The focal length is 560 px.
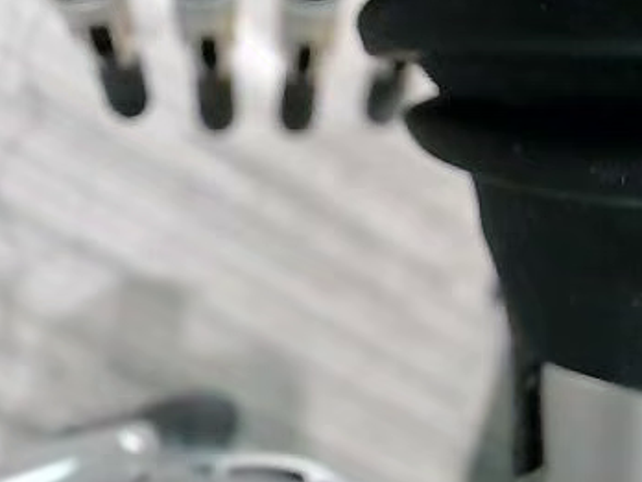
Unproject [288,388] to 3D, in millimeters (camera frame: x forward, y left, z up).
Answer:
(573, 34, -151)

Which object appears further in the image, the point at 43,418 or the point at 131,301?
the point at 131,301

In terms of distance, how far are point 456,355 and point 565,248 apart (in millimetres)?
641

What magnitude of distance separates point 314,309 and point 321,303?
0.44 inches

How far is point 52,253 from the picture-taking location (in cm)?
49.1

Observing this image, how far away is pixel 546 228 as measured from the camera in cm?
6.8

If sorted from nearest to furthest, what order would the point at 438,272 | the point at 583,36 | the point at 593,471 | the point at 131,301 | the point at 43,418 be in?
the point at 583,36 → the point at 593,471 → the point at 43,418 → the point at 131,301 → the point at 438,272

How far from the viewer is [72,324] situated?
487 millimetres

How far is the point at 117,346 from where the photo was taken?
50.1 cm

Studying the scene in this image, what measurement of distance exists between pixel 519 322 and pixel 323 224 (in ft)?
1.850

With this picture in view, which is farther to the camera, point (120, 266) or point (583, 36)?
point (120, 266)

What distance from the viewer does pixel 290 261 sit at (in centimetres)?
60.9

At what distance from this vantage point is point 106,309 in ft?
1.652

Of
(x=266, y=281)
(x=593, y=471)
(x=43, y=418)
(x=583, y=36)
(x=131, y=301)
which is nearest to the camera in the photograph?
(x=583, y=36)

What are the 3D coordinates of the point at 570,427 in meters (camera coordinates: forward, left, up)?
(0.078, -0.032, -0.024)

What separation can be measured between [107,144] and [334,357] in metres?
0.326

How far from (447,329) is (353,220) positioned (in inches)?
6.66

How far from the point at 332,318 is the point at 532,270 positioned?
55.1cm

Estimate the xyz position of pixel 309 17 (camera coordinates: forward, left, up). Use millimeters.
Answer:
(136, 3, 54)

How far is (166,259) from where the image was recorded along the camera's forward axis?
54.3 centimetres

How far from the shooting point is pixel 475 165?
0.069m

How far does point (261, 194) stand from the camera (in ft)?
2.001

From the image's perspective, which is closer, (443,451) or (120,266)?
(120,266)
